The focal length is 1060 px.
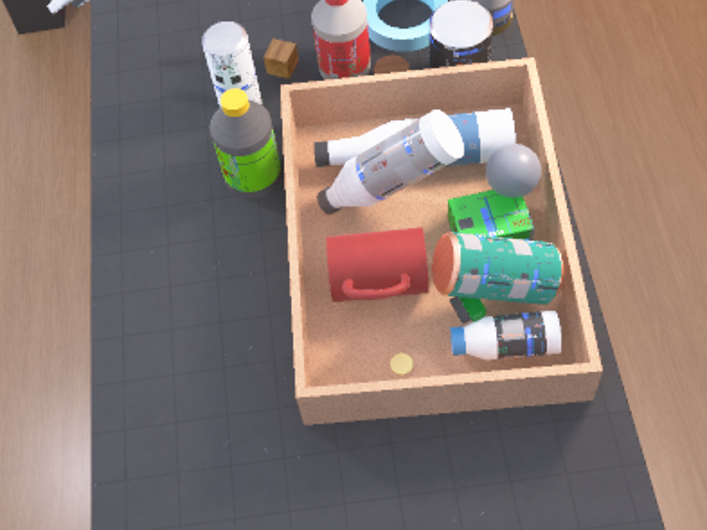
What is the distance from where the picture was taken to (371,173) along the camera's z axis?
1168 mm

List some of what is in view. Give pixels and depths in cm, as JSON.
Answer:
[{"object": "box", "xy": [490, 216], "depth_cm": 118.1}, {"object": "bottle", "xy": [245, 146], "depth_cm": 117.7}]

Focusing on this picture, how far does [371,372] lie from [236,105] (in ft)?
1.069

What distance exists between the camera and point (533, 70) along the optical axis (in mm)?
1238

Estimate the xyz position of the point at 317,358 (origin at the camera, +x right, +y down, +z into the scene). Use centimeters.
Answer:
(-3.9, 10.1, 115.5)

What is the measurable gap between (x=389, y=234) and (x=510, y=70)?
10.41 inches

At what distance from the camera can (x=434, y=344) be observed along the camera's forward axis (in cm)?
115.4

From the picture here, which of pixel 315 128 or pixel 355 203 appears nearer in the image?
pixel 355 203

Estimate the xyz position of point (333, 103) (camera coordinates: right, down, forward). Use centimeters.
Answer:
(-2.4, -19.7, 127.6)

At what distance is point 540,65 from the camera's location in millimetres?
2518

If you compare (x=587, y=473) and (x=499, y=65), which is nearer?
(x=587, y=473)

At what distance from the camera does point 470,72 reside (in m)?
1.247

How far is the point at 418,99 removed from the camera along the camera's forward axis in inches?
50.53

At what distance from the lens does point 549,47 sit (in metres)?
2.543

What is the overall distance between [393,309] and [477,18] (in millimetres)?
357

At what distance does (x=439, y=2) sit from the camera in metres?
1.368

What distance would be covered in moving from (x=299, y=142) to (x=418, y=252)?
0.256 m
